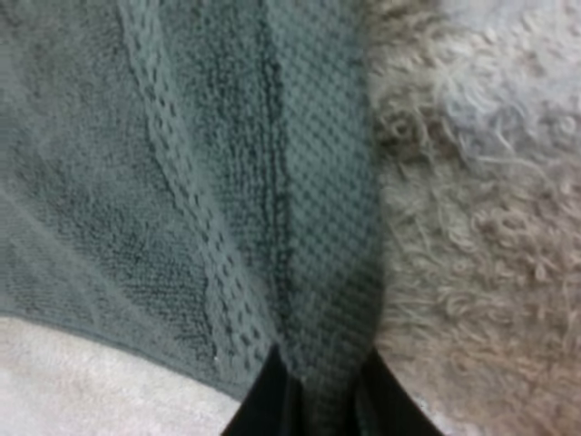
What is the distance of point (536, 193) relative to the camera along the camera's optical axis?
0.10m

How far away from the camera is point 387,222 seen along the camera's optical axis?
0.342ft

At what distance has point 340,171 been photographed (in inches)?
4.01

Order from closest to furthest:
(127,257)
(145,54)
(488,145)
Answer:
(488,145), (145,54), (127,257)

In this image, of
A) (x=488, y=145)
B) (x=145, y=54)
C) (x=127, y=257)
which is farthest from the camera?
(x=127, y=257)

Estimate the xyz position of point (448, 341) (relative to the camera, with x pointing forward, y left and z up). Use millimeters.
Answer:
(119, -33, -25)

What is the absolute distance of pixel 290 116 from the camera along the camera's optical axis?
103mm

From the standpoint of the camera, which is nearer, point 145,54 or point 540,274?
point 540,274

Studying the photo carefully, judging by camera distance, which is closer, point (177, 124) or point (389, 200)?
point (389, 200)

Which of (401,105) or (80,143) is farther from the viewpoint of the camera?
(80,143)

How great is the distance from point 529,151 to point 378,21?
3.5 centimetres

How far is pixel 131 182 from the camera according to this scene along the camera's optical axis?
0.15 meters

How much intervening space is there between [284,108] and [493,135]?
0.123ft

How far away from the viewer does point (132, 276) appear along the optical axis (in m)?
0.16

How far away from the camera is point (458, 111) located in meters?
0.10

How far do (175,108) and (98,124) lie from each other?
1.23 inches

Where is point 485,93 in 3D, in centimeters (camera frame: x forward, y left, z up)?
(9.5, -3.2, 2.3)

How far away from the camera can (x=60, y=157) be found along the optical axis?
0.16 metres

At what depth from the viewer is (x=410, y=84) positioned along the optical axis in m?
0.10

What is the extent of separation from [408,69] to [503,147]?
0.02 meters

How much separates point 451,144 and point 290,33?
3.5cm

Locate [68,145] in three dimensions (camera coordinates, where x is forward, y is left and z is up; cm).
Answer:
(15.7, 6.4, 2.3)
